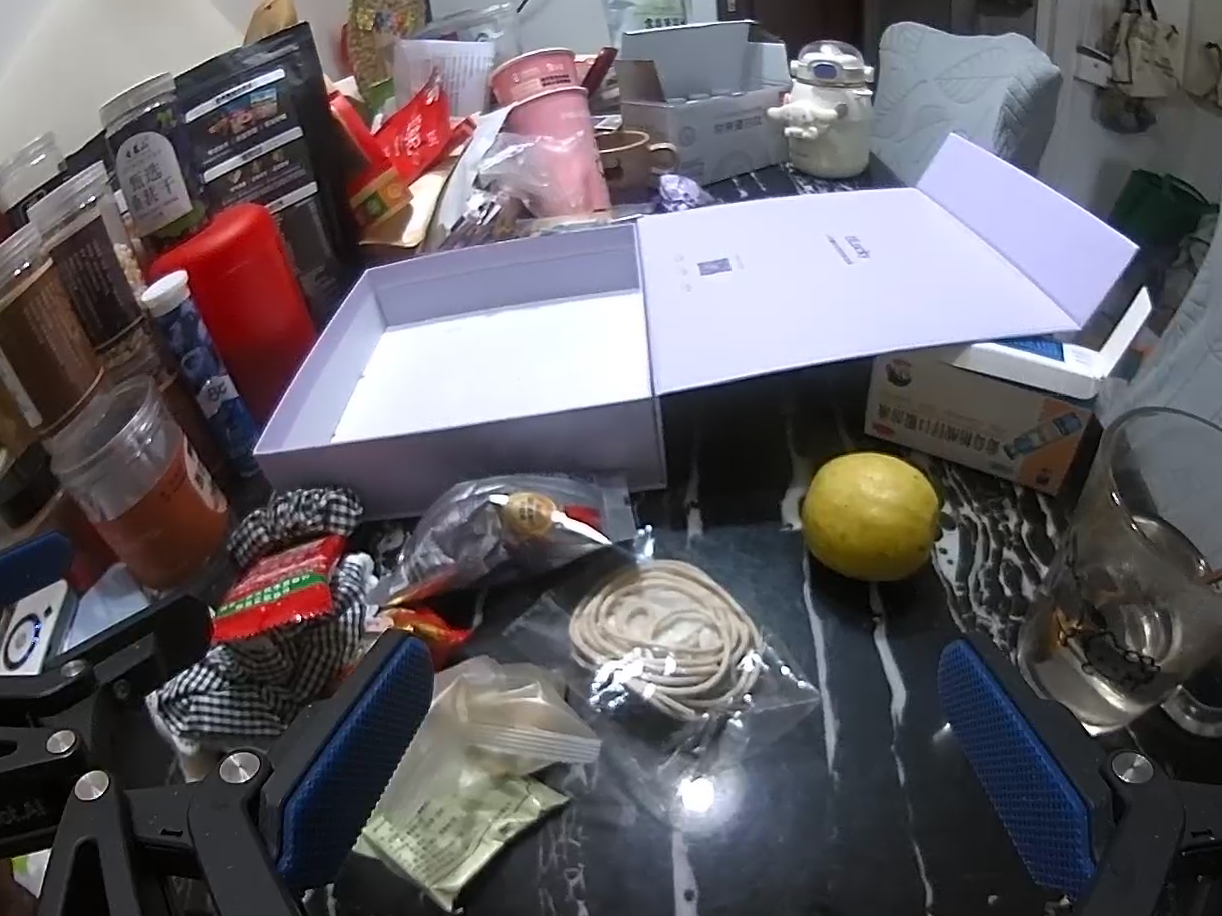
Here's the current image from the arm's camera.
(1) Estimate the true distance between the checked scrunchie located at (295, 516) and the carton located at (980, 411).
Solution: ~0.352 m
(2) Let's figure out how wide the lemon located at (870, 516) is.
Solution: ~0.057 m
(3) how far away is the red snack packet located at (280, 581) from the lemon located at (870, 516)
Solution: ~0.235 m
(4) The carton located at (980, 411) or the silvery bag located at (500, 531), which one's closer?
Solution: the silvery bag
